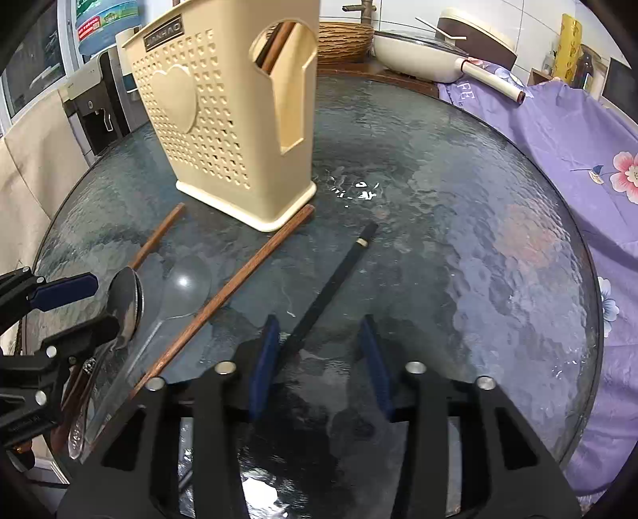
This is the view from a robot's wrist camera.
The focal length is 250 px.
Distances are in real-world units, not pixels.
[request] how far away is the spot at pixel x=459, y=186 from the spot at pixel x=405, y=59
A rough figure will do.
[reply] 507 millimetres.
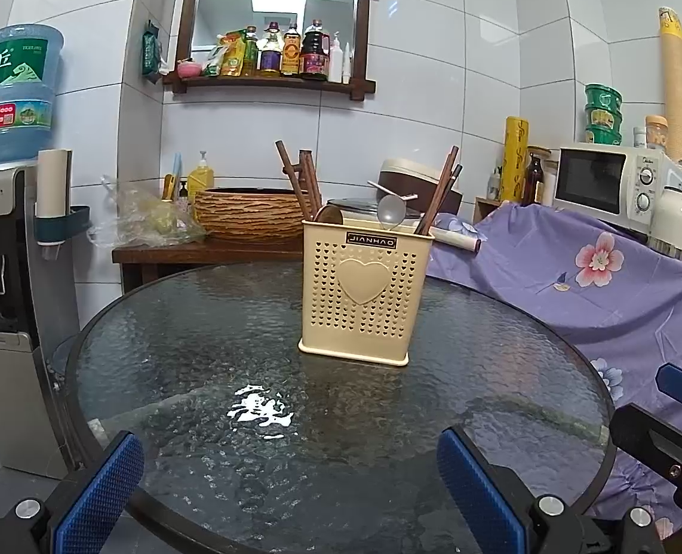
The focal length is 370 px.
[request] how far away is the spot at pixel x=460, y=467 from the spot at pixel x=564, y=222
A rough figure will do.
[reply] 1151 millimetres.
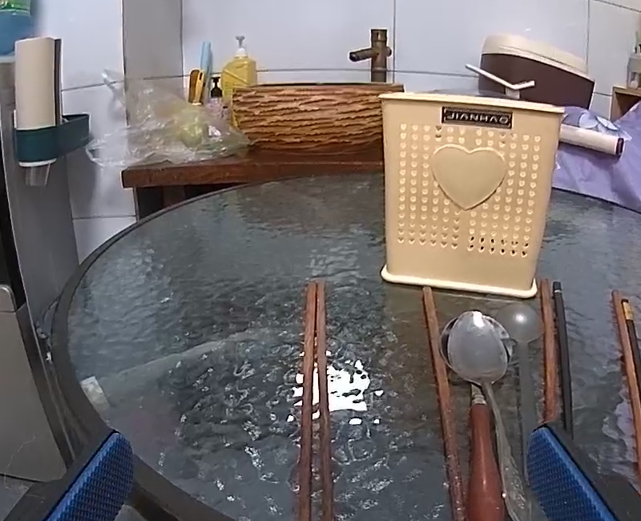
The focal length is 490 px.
[request] how far away is the spot at pixel x=561, y=21 from the spot at pixel x=400, y=448
A rough figure will do.
[reply] 1434 millimetres.
